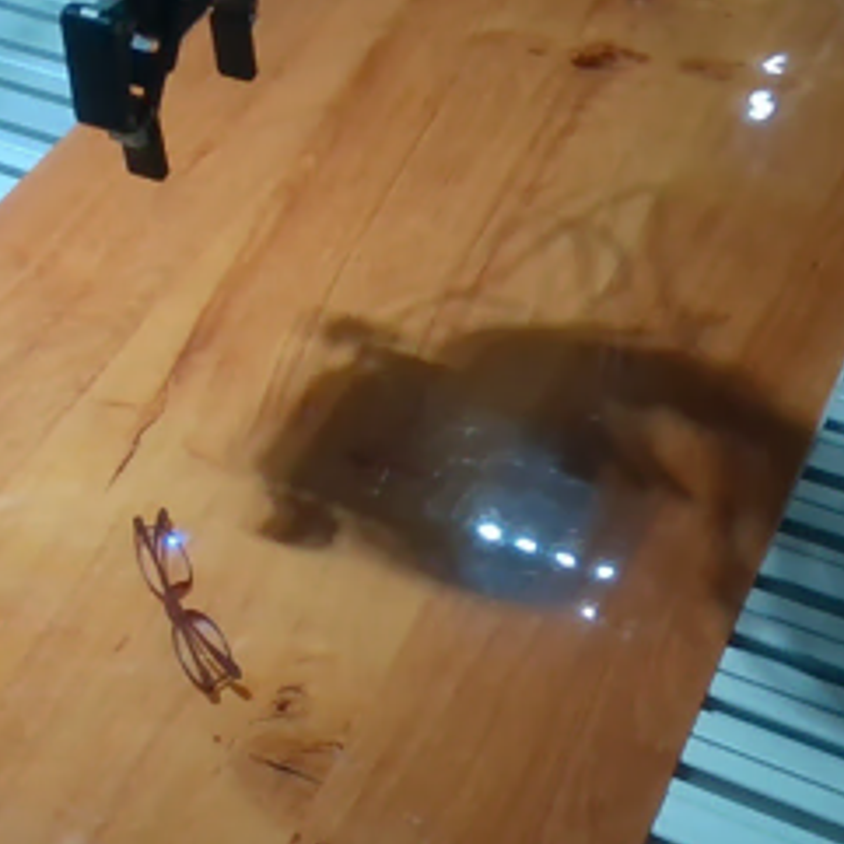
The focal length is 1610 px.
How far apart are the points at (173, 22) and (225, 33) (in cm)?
8.8
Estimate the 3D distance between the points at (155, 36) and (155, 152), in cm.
5.6
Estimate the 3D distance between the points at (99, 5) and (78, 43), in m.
0.02
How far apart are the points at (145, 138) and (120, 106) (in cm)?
3.9
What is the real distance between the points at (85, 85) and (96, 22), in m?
0.04
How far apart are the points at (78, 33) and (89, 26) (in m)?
0.008
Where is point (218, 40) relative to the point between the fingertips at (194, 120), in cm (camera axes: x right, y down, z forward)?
1.1, -4.5, 1.2
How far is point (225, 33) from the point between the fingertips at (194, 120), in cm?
5.0
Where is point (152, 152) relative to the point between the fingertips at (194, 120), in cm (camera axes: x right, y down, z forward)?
-1.5, 2.5, -4.4
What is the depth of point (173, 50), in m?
0.77
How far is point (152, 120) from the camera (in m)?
0.78
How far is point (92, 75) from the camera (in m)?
0.74
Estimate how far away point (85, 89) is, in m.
0.76
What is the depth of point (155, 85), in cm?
77.3
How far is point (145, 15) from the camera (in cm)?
75.0
